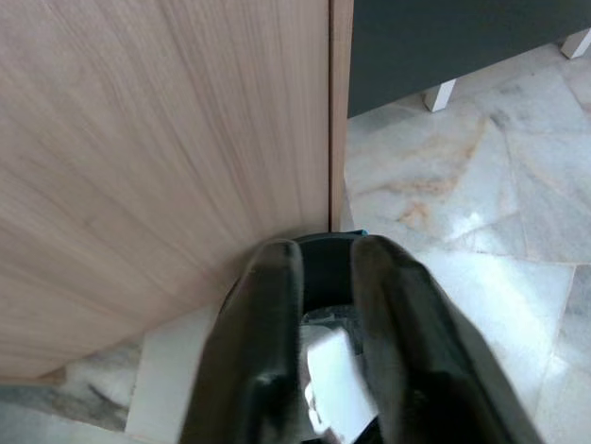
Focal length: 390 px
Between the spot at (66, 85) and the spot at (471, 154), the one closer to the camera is the spot at (66, 85).
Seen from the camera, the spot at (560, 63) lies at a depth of 37 in.
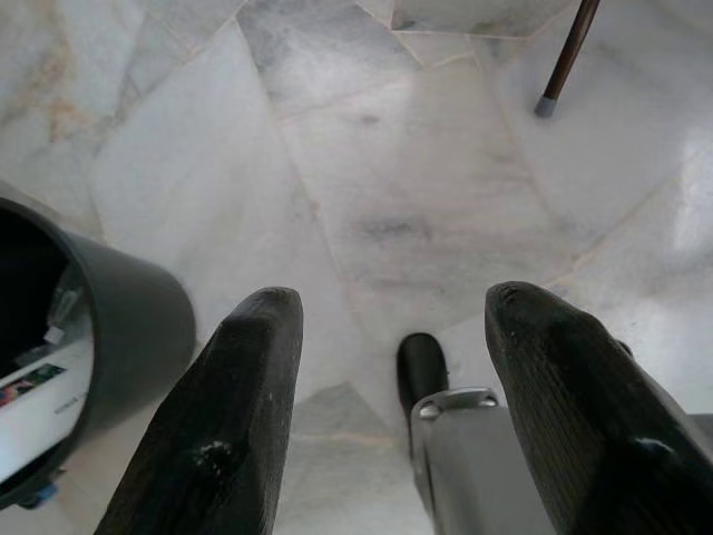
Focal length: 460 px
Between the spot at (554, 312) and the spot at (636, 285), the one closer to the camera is the spot at (554, 312).
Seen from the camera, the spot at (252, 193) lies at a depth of 26 in.
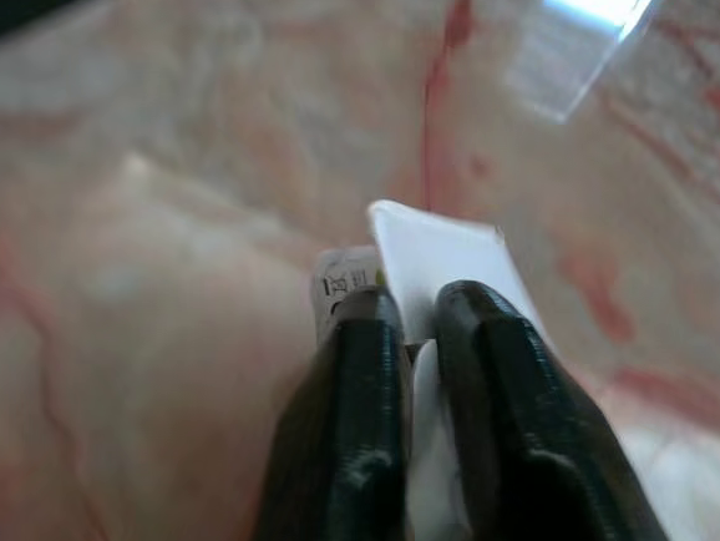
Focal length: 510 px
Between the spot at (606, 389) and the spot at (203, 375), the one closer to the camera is the spot at (203, 375).
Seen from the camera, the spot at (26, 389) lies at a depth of 4 in.
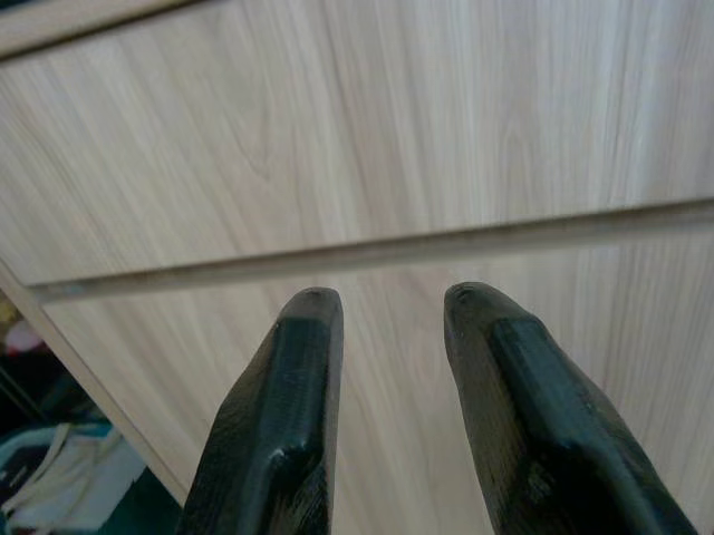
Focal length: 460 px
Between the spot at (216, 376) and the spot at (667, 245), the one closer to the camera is the spot at (667, 245).
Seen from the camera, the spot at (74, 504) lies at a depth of 29 in.
